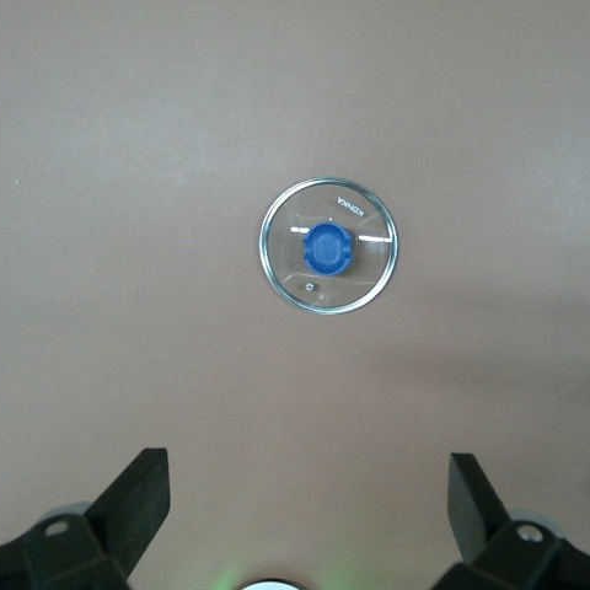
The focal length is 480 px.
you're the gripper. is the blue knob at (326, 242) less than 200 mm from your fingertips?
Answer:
No.
